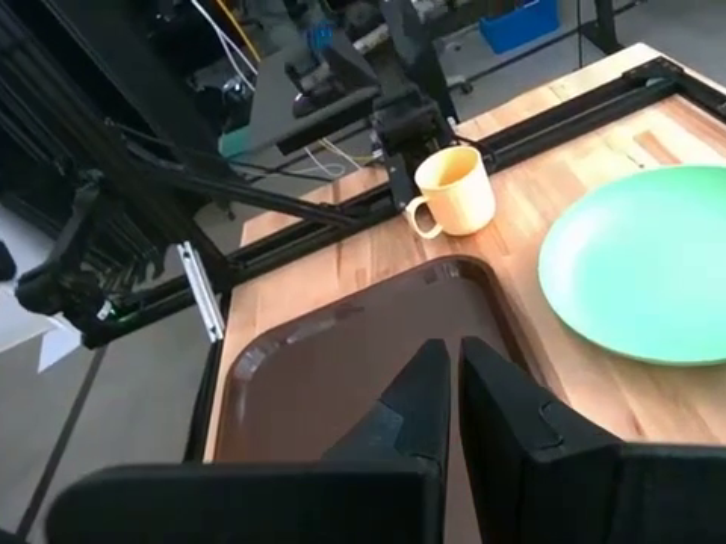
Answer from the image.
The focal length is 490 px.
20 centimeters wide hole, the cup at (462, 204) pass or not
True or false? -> True.
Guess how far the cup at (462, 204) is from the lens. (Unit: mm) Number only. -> 607
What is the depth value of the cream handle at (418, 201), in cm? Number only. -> 60.6
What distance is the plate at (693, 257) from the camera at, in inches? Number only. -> 18.9
